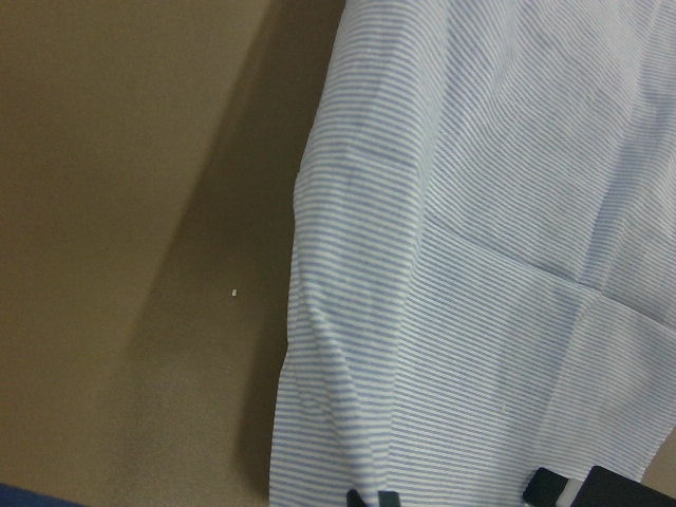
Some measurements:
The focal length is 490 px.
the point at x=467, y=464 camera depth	258 millimetres
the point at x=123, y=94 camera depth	180 millimetres
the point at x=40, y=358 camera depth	174 millimetres
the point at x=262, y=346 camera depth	208 millimetres
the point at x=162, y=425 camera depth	193 millimetres
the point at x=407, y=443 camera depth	239 millimetres
